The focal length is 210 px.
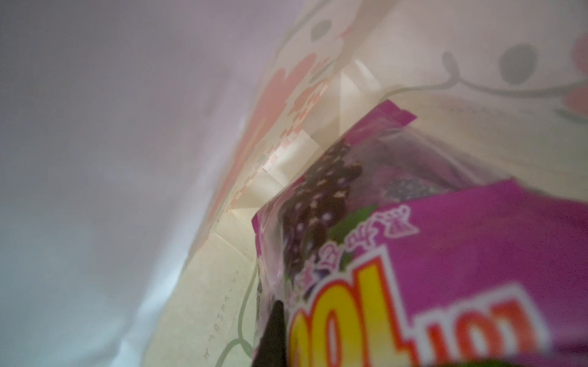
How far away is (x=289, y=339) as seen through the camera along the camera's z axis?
66 millimetres

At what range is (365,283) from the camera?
0.056 meters

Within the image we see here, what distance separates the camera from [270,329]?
0.071 meters

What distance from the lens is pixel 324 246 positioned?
0.071 m

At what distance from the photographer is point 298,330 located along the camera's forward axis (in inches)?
2.55

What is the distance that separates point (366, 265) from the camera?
5.8 centimetres

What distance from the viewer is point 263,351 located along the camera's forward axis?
2.49 inches

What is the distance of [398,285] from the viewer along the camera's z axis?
0.051 m

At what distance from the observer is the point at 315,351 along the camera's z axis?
0.061m
